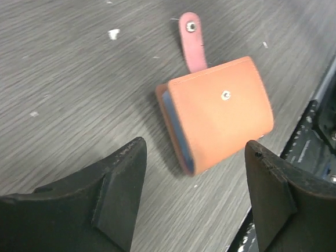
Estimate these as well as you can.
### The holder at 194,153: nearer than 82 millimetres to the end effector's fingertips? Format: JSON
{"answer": true}

